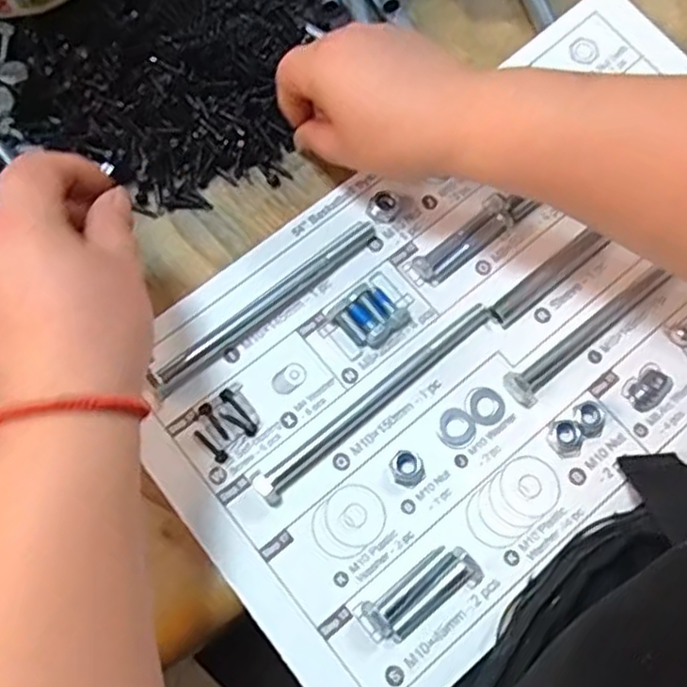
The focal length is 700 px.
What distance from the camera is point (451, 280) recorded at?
394 mm

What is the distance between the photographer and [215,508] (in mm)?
350

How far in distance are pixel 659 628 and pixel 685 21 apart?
0.402 metres

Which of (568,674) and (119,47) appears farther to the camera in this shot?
(119,47)

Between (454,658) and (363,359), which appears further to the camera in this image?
(363,359)

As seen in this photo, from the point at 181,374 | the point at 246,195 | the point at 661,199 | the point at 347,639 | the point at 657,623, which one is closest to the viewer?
the point at 657,623

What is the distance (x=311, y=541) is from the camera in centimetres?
34.8

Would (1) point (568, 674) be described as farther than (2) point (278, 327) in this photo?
No

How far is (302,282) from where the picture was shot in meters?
0.391

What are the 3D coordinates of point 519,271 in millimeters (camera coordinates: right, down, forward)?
(100, -41, 394)

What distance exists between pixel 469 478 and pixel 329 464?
72 mm

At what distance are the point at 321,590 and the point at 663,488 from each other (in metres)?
0.174

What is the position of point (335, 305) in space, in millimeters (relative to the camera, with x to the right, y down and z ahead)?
(-4, -21, 384)

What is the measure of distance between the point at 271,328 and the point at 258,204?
80mm

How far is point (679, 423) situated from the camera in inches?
14.52

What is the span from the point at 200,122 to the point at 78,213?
4.28 inches

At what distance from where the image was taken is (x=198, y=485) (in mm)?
354

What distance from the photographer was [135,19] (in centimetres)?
37.6

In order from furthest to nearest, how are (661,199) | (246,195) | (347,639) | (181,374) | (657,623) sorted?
(246,195) → (181,374) → (347,639) → (661,199) → (657,623)

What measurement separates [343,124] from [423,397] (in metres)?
0.148

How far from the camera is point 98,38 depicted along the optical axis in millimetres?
374

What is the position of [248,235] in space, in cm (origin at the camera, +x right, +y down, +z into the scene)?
(-5.5, -6.3, 40.5)

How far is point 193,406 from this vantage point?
0.367m
